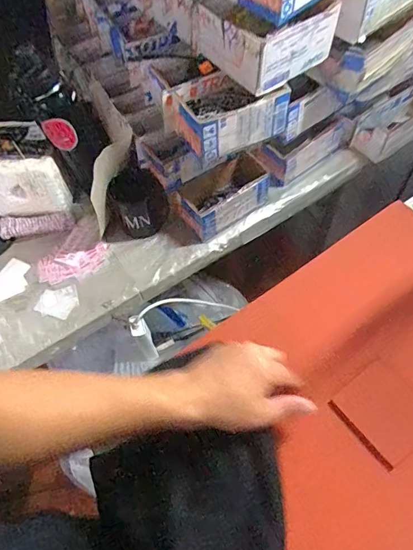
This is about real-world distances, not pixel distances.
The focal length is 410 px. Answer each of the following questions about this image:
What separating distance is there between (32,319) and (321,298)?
474mm

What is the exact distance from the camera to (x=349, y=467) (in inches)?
16.77

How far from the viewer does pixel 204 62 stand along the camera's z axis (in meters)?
0.623

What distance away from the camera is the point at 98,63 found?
0.774 meters

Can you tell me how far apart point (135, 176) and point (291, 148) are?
0.301 m

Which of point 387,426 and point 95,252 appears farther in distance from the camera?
point 95,252

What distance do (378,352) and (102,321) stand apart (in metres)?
0.440

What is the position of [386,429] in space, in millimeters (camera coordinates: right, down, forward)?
(199, 171, 451)

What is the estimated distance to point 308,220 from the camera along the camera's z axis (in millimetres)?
1008

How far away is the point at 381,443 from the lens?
44.3cm

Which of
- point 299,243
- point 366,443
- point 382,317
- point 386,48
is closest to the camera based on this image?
point 366,443

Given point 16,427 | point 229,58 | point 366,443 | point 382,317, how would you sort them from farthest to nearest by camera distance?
point 229,58 → point 382,317 → point 366,443 → point 16,427

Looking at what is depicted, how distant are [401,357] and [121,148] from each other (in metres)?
0.514

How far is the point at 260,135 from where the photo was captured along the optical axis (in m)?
0.635

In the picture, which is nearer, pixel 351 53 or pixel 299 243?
pixel 351 53

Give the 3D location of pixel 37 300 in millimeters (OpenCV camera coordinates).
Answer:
(-294, 45, 728)

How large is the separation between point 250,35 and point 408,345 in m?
0.440

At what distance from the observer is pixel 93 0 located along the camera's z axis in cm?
76.1

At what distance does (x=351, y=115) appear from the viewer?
2.572ft

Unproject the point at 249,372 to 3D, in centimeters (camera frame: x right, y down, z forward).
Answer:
(4.3, 9.6, 40.7)

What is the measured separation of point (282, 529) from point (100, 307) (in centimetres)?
44.5

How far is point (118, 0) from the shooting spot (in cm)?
73.3
